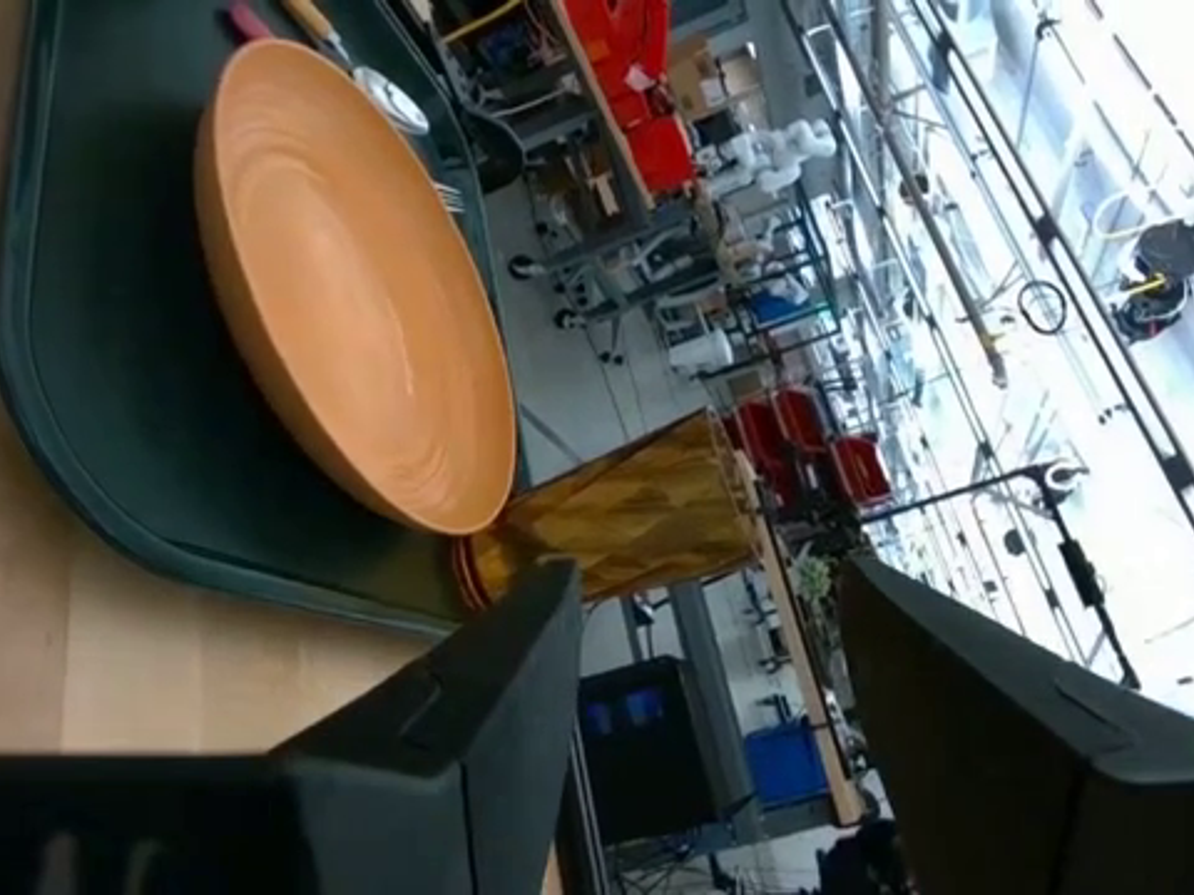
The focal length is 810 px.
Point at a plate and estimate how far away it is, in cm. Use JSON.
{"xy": [354, 302], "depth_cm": 41.6}
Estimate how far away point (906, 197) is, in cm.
452.6
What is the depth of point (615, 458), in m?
0.42
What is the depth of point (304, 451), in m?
0.32
